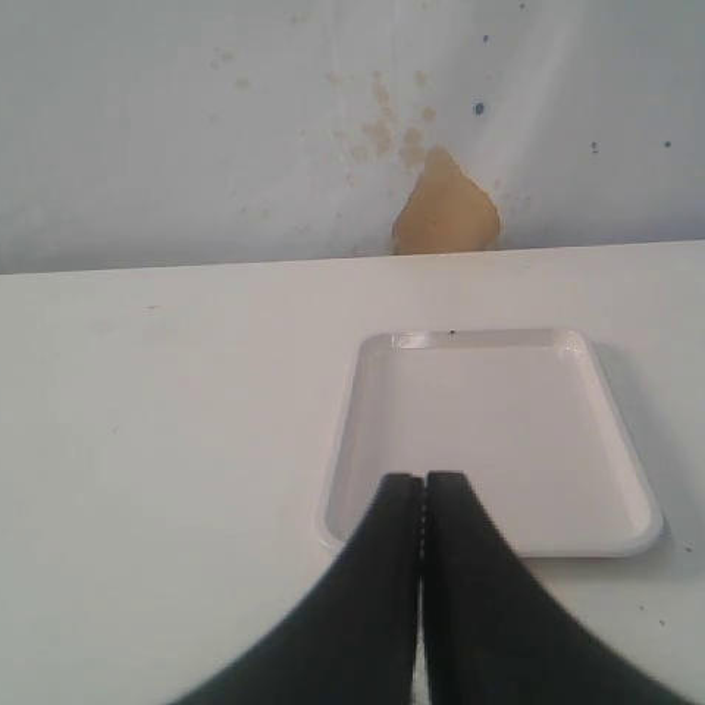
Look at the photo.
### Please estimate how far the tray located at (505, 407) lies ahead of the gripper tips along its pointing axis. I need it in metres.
0.327 metres

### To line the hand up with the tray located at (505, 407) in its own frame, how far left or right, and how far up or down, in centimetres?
right 6.2 centimetres, then down 15.0 centimetres

